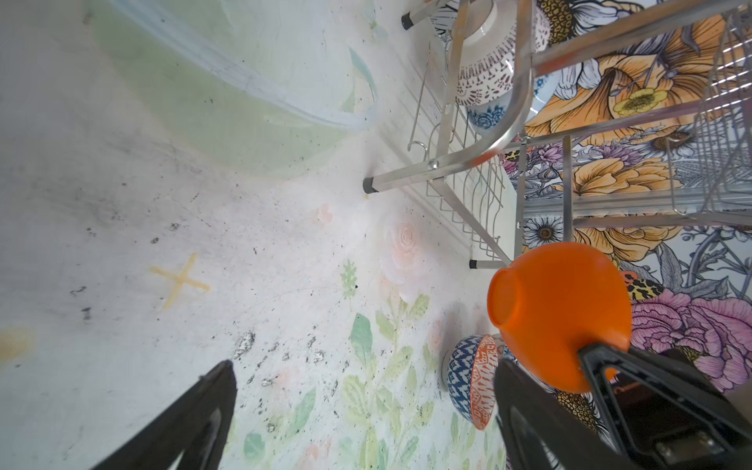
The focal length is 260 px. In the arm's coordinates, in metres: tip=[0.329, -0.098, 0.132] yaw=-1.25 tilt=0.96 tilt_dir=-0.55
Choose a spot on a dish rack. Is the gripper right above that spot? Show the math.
Dish rack: at (474, 159)
Spot straight below the gripper: (227, 321)
Offset right in the image: about 0.129 m
Offset up in the image: about 0.108 m
Image right, in the arm's axes = (cos(yaw), sin(yaw)) = (cos(-1.25), sin(-1.25)) = (0.315, -0.949)
Image up, in the arm's axes = (-sin(yaw), cos(yaw)) = (0.949, 0.315)
Move = offset right * image right + offset up * image up = 0.129 * (0.315, -0.949) + 0.108 * (0.949, 0.315) = (0.143, -0.088) m
New position = tip + move = (0.329, -0.098) + (0.143, -0.088) = (0.472, -0.186) m
Length of the move = sqrt(0.143^2 + (-0.088)^2) = 0.168 m
Lined up (within 0.02 m)? 0.168 >= 0.02, so no
